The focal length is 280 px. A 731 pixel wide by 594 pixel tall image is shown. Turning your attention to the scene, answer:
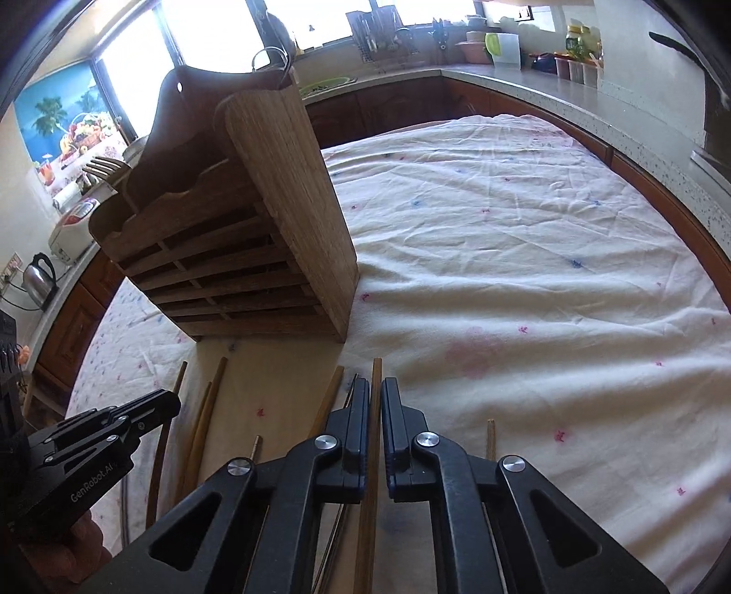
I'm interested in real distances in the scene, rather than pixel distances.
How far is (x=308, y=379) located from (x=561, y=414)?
0.135 meters

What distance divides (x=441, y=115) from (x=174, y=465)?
127.5cm

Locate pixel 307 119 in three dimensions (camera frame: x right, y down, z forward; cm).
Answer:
(-3.3, -9.9, 11.6)

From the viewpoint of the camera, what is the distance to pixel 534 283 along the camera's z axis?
0.496 feet

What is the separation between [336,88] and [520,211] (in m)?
1.061

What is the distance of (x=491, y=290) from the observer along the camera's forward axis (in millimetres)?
156

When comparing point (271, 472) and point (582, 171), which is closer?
point (271, 472)

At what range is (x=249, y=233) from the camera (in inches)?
4.13

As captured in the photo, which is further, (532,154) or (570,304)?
(532,154)

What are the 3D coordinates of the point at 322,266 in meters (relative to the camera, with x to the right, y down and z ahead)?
(-0.025, -0.024, 0.139)

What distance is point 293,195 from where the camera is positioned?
0.363 feet

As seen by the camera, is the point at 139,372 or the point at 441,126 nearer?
the point at 139,372

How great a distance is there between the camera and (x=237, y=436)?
141 millimetres

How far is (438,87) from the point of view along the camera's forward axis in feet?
2.701

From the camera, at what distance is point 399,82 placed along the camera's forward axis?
82.0 centimetres

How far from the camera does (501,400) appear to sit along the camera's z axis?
0.389 feet

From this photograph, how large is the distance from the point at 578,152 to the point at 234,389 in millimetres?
444

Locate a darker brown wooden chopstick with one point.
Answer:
(376, 389)
